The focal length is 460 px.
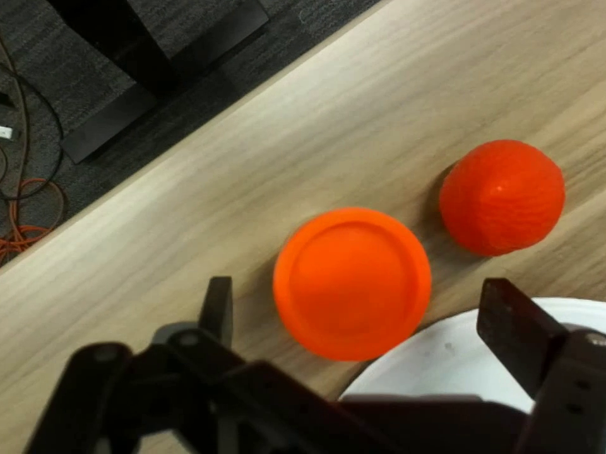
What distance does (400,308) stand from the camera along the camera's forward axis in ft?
0.514

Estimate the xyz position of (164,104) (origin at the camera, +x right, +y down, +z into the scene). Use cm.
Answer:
(-37.0, -32.6, 121.4)

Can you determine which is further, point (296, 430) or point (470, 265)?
point (470, 265)

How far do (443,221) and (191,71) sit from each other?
1103mm

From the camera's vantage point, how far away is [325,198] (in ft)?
0.664

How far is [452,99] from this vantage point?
20.4 centimetres

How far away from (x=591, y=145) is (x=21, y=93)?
132.4 cm

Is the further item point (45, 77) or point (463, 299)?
point (45, 77)

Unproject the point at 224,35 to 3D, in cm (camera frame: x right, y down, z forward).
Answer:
(-19.9, -48.3, 115.7)

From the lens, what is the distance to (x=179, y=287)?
0.199 meters

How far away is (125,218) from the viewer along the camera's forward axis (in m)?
0.193

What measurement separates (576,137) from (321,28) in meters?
1.131

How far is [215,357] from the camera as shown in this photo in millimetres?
106

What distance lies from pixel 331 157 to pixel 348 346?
0.083 metres

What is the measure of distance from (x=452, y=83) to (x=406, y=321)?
108 millimetres

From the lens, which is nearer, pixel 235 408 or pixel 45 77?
pixel 235 408

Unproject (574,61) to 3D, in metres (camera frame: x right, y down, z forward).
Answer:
(0.116, -0.071, 0.208)

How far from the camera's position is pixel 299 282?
0.498 ft

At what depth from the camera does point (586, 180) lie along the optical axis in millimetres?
216

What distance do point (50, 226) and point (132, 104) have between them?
406mm

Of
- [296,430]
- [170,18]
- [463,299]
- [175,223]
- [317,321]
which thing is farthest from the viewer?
[170,18]

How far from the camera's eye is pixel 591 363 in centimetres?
10.9

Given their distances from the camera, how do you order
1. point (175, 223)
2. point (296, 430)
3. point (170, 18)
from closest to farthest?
1. point (296, 430)
2. point (175, 223)
3. point (170, 18)
